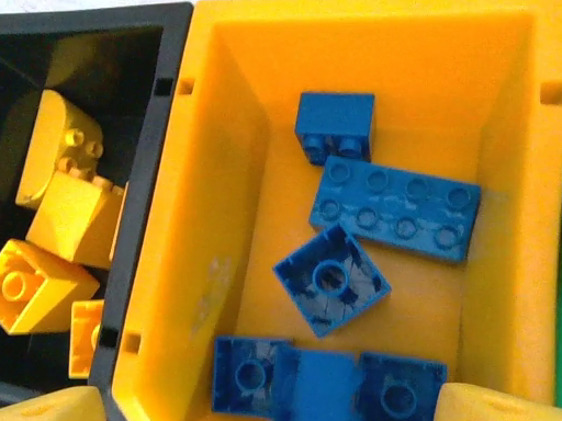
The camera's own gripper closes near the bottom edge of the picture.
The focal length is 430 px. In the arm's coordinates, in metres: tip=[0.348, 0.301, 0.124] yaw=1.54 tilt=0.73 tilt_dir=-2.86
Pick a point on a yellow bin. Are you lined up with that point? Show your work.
Yellow bin: pixel (465, 69)
Where the gripper would land, going straight down: (315, 384)
Error right in the image ≈ 0.058 m
Error up in the image ≈ 0.106 m
Image right, in the arm's axes = (cos(yaw), sin(yaw)) = (cos(1.54), sin(1.54)) = (0.031, 1.000)
Image up, in the arm's axes = (-sin(yaw), cos(yaw)) = (-1.000, 0.031)
Move = error right × image right + error up × image up = 0.058 × (0.031, 1.000) + 0.106 × (-1.000, 0.031) = (-0.104, 0.061) m
New position = tip + move = (0.348, 0.301) + (-0.104, 0.061) = (0.244, 0.362) m
Length of the move = √((-0.104)² + 0.061²) = 0.121 m
Lined up (within 0.02 m)? 0.121 ≥ 0.02, so no
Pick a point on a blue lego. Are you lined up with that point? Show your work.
Blue lego: pixel (416, 212)
Where the gripper would land, going straight down: (315, 384)
Error right in the image ≈ 0.040 m
Error up in the image ≈ 0.066 m
Image right, in the arm's axes = (cos(yaw), sin(yaw)) = (cos(1.54), sin(1.54)) = (0.031, 1.000)
Image up, in the arm's axes = (-sin(yaw), cos(yaw)) = (-1.000, 0.031)
Move = error right × image right + error up × image up = 0.040 × (0.031, 1.000) + 0.066 × (-1.000, 0.031) = (-0.065, 0.042) m
New position = tip + move = (0.348, 0.301) + (-0.065, 0.042) = (0.283, 0.343) m
Length of the move = √((-0.065)² + 0.042²) = 0.077 m
Lined up (within 0.02 m)? 0.077 ≥ 0.02, so no
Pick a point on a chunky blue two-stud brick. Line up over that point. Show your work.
Chunky blue two-stud brick: pixel (334, 121)
Where the gripper would land, going straight down: (315, 384)
Error right in the image ≈ 0.010 m
Error up in the image ≈ 0.103 m
Image right, in the arm's axes = (cos(yaw), sin(yaw)) = (cos(1.54), sin(1.54)) = (0.031, 1.000)
Image up, in the arm's axes = (-sin(yaw), cos(yaw)) = (-1.000, 0.031)
Move = error right × image right + error up × image up = 0.010 × (0.031, 1.000) + 0.103 × (-1.000, 0.031) = (-0.103, 0.013) m
New position = tip + move = (0.348, 0.301) + (-0.103, 0.013) = (0.245, 0.314) m
Length of the move = √((-0.103)² + 0.013²) = 0.104 m
Already lined up (within 0.02 m)? 0.104 ≥ 0.02, so no
